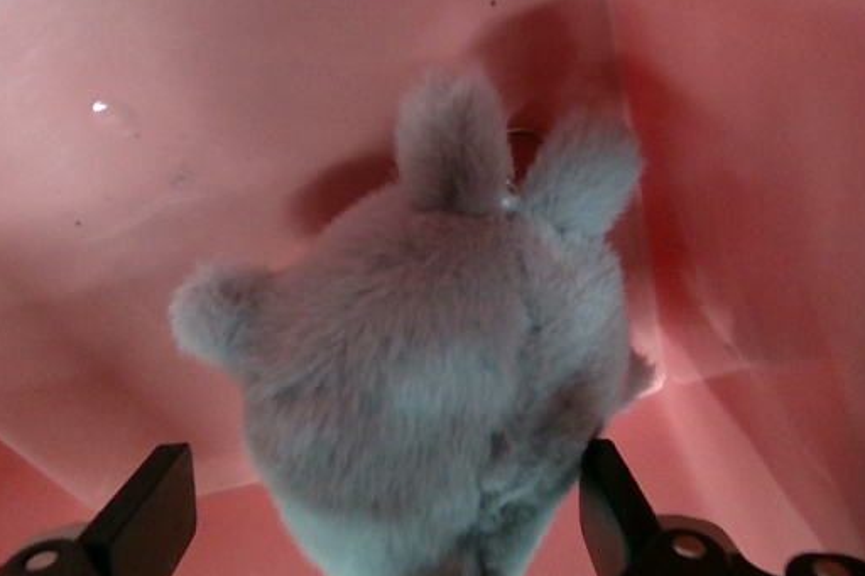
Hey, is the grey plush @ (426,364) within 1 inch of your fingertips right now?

No

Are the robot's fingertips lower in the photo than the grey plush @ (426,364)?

Yes

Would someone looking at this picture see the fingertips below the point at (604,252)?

Yes

